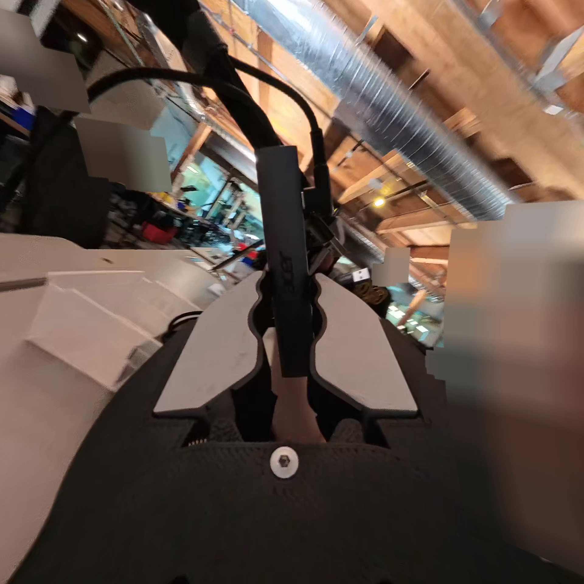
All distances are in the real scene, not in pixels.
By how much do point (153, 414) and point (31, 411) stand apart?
0.332 m

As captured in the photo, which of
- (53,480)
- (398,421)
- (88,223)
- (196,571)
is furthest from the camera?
(88,223)

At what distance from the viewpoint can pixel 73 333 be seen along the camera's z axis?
331mm

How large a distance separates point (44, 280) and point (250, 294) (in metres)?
0.588

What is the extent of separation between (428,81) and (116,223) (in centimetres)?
464.4

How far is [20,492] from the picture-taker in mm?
206

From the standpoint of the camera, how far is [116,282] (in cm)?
45.7

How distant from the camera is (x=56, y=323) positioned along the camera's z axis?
32.9 centimetres

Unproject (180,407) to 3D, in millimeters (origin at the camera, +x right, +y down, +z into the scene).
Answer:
(-29, 30, 64)

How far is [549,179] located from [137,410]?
3.229m

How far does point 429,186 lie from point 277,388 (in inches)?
180.98

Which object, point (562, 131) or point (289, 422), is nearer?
point (289, 422)

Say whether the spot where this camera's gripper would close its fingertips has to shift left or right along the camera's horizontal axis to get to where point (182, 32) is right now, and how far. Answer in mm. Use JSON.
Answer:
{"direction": "left", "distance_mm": 84}

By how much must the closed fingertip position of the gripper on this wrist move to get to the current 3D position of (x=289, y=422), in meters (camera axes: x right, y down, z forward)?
(-0.004, 0.216, 0.243)

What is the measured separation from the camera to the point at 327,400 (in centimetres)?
7.0

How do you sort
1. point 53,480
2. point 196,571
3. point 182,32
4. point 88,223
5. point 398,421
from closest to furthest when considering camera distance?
point 196,571 → point 398,421 → point 182,32 → point 53,480 → point 88,223

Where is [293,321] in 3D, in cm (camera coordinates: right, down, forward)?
(0.1, 1.5, 13.0)

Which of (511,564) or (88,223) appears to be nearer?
(511,564)

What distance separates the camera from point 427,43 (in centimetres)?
177.2

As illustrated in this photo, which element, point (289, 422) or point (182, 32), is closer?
point (182, 32)

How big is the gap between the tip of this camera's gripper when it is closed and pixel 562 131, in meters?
3.021

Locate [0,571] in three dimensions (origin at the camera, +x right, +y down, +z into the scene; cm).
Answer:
(-20.0, 19.2, 16.8)

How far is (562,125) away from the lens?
189.9 cm

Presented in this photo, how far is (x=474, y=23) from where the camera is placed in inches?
66.37

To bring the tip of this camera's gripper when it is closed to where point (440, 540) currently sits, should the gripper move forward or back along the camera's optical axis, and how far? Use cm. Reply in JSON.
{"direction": "back", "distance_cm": 10.4}

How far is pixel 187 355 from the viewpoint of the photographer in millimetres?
79

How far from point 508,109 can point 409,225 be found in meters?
3.097
